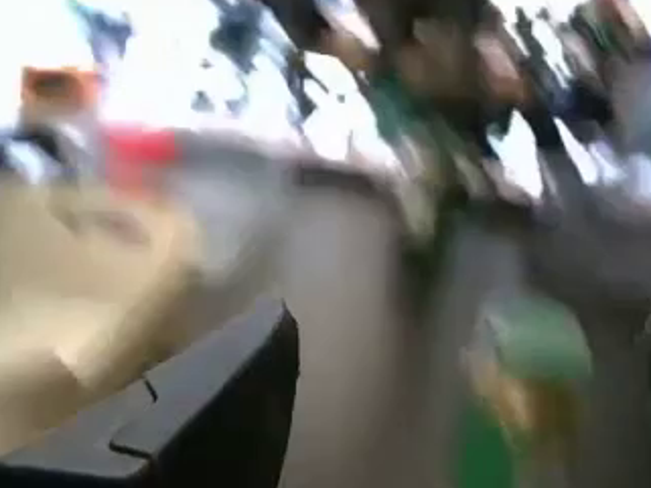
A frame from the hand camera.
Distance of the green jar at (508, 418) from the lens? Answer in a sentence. I'd estimate 29.8 cm.
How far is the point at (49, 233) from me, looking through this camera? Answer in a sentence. The depth is 46.5 cm.
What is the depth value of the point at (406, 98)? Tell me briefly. Around 44.4 cm.
